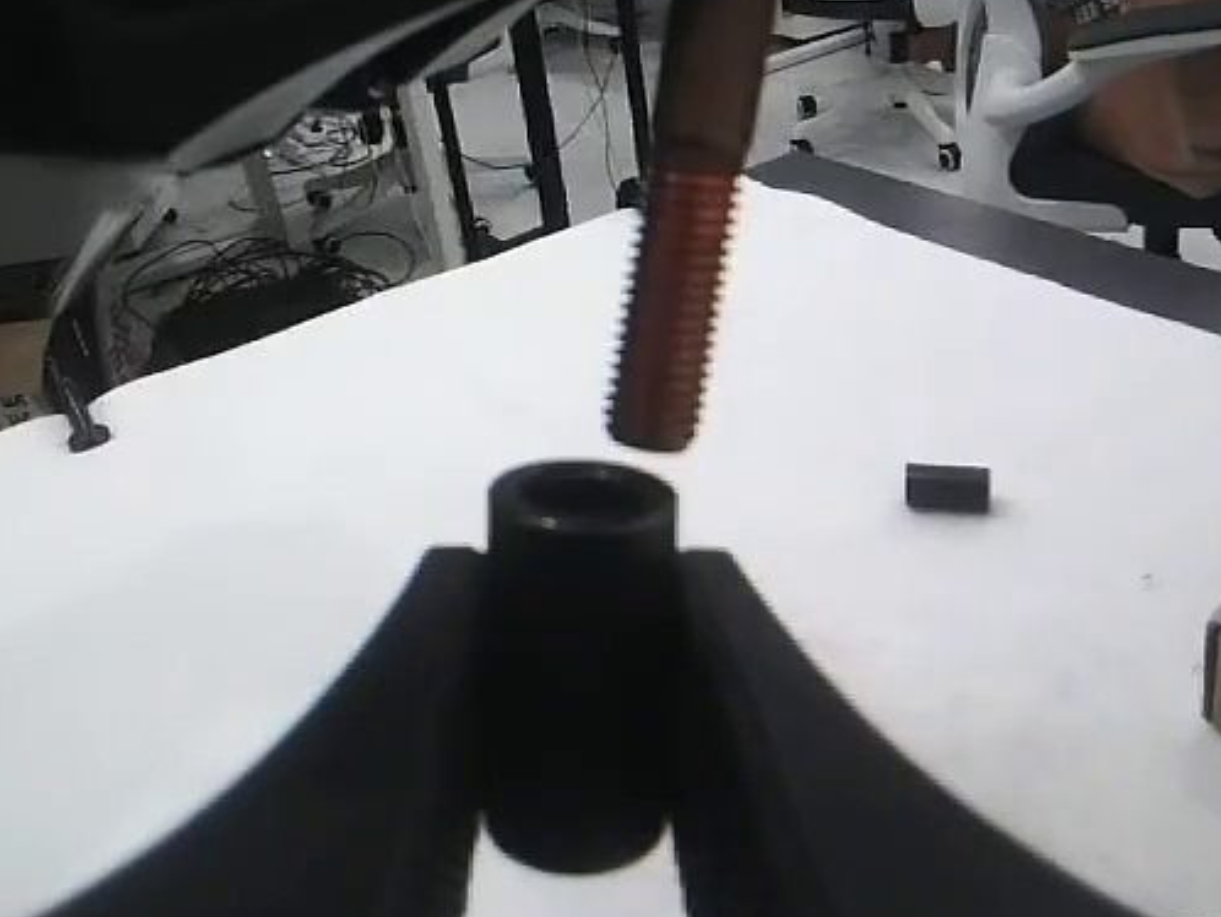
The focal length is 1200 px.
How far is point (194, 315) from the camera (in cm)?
219.8
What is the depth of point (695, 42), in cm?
10.9
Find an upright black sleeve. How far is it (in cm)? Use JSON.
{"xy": [574, 712], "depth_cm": 10.3}
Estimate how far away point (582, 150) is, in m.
3.152
